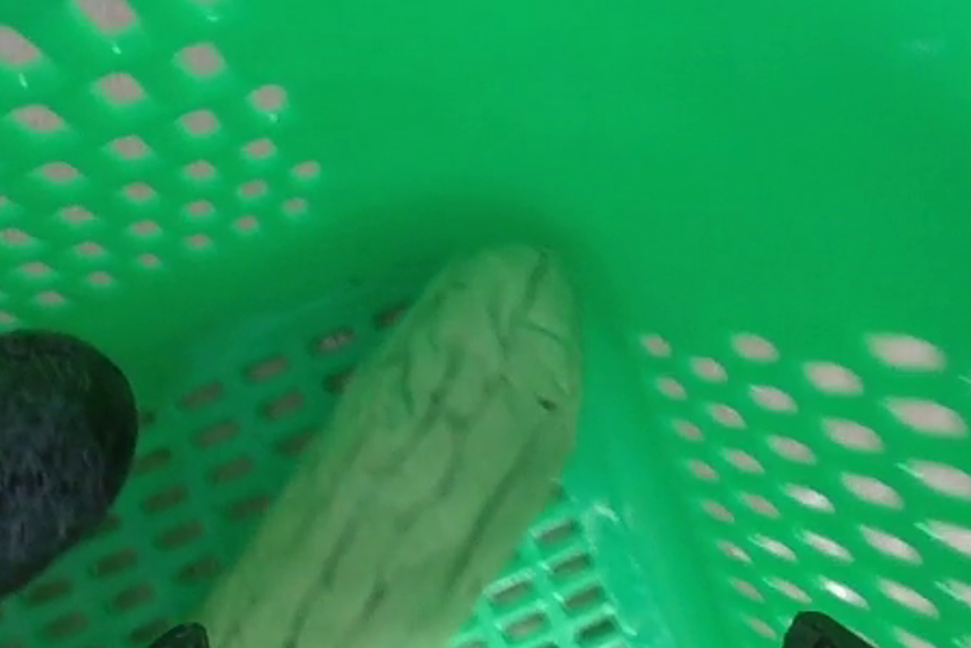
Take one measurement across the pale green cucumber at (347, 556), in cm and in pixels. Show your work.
Physical span ≈ 3.0 cm
Endpoints: (273, 508), (457, 628)
Span in pixels = sqrt((457 - 273)^2 + (628 - 508)^2) = 220 px
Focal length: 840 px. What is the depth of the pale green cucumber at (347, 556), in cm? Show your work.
Depth = focal length * physical span / span in pixels = 840 * 3.0 / 220 = 11.5 cm
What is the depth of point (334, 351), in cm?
13.9
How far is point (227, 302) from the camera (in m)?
0.129
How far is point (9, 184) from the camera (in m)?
0.080
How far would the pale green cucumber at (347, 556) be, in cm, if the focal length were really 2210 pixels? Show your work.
Depth = focal length * physical span / span in pixels = 2210 * 3.0 / 220 = 30.1 cm
